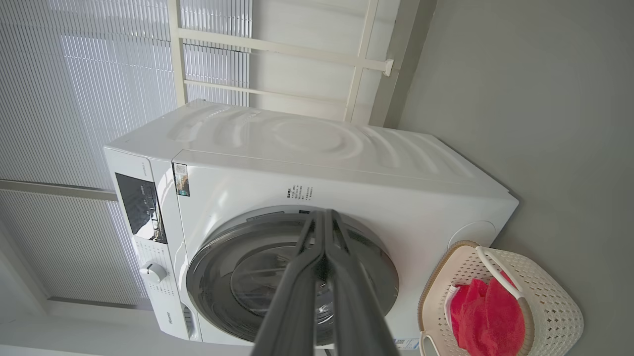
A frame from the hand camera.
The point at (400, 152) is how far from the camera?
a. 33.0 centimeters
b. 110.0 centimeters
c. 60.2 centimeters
c. 60.2 centimeters
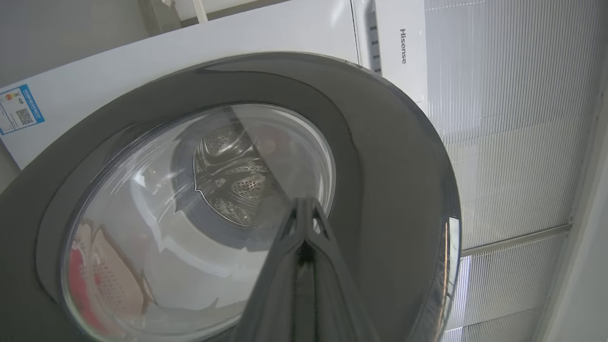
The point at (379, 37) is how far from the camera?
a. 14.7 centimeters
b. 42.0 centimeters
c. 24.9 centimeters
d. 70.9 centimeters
b. 42.0 centimeters
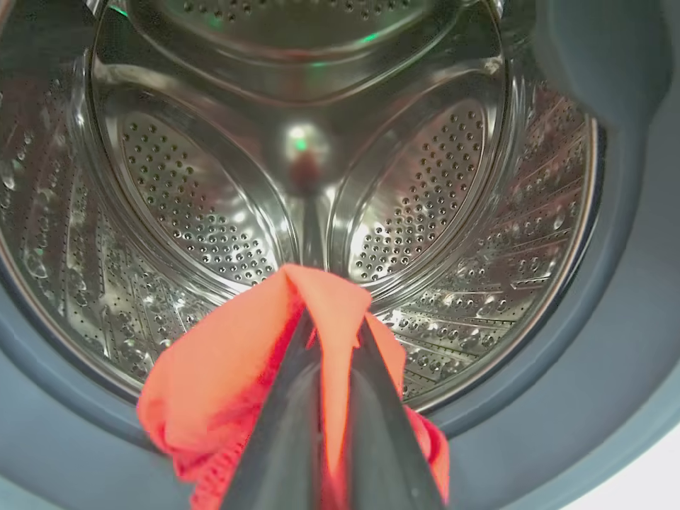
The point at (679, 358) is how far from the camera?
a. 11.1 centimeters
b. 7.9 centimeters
a. 11.1 centimeters
